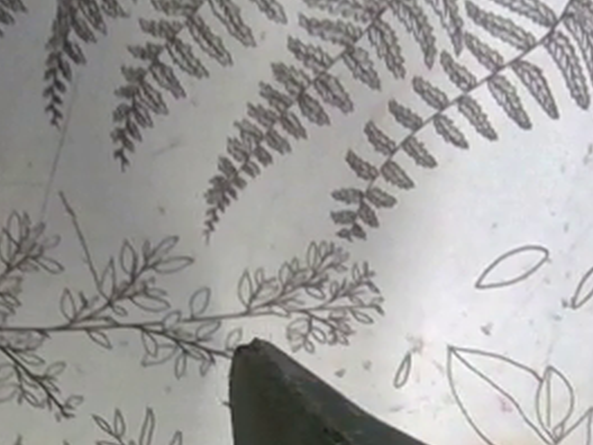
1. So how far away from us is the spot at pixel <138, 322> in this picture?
0.159 m
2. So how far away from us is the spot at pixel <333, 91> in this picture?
0.160 m
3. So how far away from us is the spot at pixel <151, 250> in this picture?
0.157 m
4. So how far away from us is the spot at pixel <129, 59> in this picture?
0.151 m
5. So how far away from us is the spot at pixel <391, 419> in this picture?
0.172 m
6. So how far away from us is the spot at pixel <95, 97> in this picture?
0.151 m
